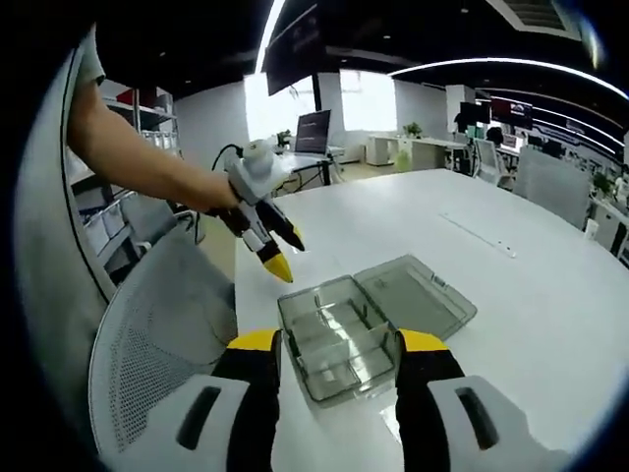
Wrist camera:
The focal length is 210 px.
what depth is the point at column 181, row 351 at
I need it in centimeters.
18.9 cm.
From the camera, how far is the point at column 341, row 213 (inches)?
24.8 in.
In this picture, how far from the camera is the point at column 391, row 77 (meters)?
3.884 m.
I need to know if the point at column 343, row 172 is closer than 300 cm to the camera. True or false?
False.
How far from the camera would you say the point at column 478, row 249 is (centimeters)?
40.2 cm.
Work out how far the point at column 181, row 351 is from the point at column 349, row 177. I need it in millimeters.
3801 mm.
